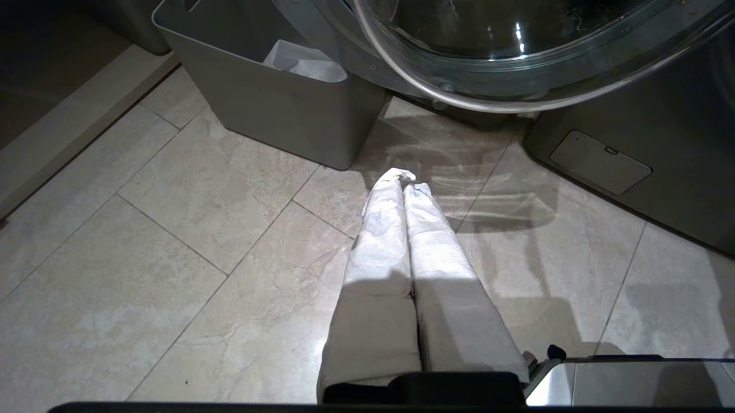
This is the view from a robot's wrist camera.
Question: Tell me the distance from the viewpoint to the grey laundry basket at (275,109). Use cm.
Answer: 71.3

Question: Depth of the spot at pixel (66,359) from the viewer in cm?
Answer: 70.9

Question: Taking depth into account, what's the distance between the spot at pixel (189,134) and the grey laundry basket at (275,109) in cm?
Answer: 31.8

Question: How far off is the spot at pixel (300,162) from the spot at pixel (23,118) in cm?
Answer: 65.0

